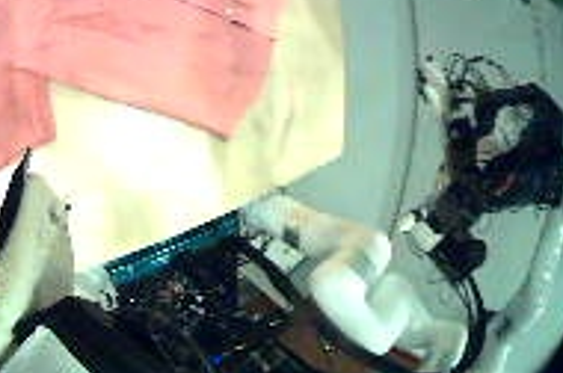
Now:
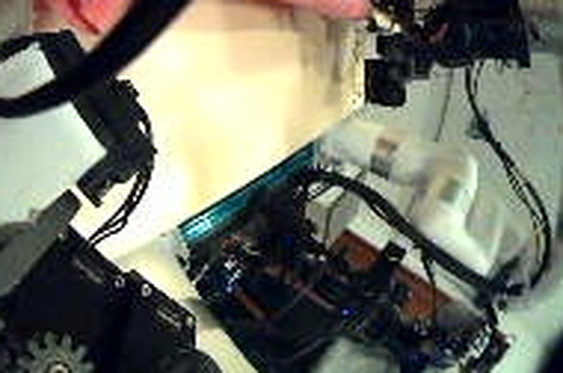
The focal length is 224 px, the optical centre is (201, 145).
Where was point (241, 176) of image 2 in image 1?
[149, 236]
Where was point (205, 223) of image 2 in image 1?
[130, 272]
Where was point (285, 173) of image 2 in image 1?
[209, 238]
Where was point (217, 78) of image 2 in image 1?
[125, 166]
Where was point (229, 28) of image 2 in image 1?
[136, 132]
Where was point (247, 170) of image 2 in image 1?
[155, 232]
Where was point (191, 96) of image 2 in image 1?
[104, 177]
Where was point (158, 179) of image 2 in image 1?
[80, 229]
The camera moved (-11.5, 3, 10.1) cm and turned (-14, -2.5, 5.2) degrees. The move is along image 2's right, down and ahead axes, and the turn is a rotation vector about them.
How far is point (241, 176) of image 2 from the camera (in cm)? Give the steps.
Same point in image 1: (149, 236)
Lens distortion: too large to triangulate
Depth by eye ≈ 29.5 cm
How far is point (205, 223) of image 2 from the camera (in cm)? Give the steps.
Same point in image 1: (130, 272)
Lens distortion: too large to triangulate
Depth by eye ≈ 36.4 cm
